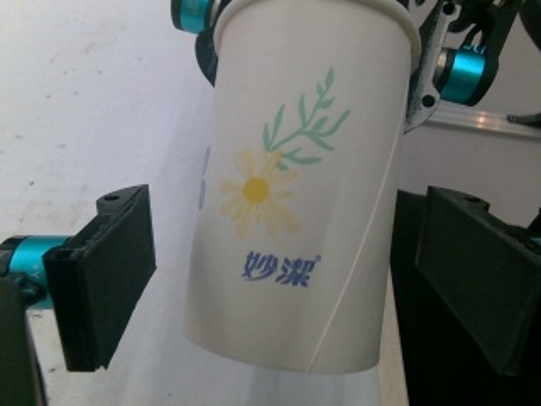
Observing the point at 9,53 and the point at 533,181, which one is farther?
the point at 533,181

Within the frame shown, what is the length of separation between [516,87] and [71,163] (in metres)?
1.43

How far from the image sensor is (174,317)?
174 mm

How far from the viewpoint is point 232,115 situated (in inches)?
3.72

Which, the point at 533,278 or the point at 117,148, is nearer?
the point at 533,278

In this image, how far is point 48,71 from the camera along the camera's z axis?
0.28m

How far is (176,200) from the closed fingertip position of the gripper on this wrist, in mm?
116

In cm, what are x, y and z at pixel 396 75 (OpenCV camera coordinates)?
(3.3, -3.3, 9.7)

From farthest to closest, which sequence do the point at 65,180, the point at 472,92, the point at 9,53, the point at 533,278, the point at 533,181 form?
1. the point at 533,181
2. the point at 9,53
3. the point at 65,180
4. the point at 472,92
5. the point at 533,278

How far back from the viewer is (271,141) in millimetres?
90

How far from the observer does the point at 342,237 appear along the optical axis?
0.08 m

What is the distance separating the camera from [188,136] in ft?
0.80

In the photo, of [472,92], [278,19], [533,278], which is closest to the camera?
[533,278]

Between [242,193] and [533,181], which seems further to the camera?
[533,181]

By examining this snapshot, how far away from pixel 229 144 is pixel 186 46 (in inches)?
9.80

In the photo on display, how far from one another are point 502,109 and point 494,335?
1.36 m

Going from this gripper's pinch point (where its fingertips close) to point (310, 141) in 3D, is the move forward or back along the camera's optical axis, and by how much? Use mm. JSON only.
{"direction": "back", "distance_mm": 26}

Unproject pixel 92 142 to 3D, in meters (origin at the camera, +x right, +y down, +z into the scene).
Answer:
(-0.118, -0.040, 0.236)

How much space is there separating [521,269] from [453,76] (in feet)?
0.23

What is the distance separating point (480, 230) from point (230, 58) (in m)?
0.07

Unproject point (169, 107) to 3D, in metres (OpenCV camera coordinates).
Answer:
(-0.073, -0.069, 0.260)

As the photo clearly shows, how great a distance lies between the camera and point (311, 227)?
0.246 feet

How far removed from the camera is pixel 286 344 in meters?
0.07

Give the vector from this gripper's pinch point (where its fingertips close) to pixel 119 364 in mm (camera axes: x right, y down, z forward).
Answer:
(-72, 65, 46)

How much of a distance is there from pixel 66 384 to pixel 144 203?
0.359 ft

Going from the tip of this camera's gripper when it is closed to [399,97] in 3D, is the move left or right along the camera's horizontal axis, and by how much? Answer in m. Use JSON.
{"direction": "right", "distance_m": 0.030}

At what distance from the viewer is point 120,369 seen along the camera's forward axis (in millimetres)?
159
